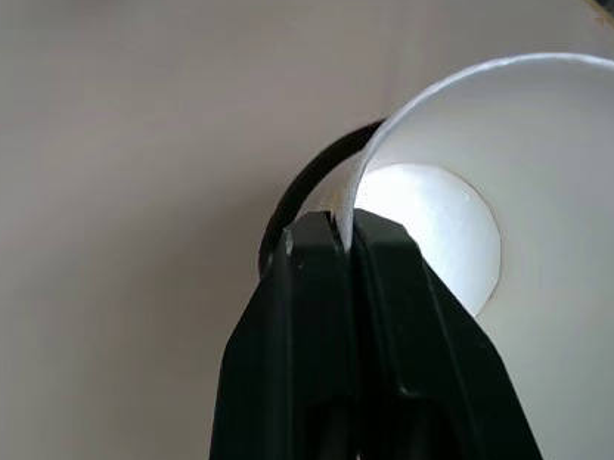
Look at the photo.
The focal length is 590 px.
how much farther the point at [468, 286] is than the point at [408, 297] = 88 millimeters
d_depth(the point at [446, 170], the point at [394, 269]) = 75 millimeters
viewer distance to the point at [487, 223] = 152 millimeters
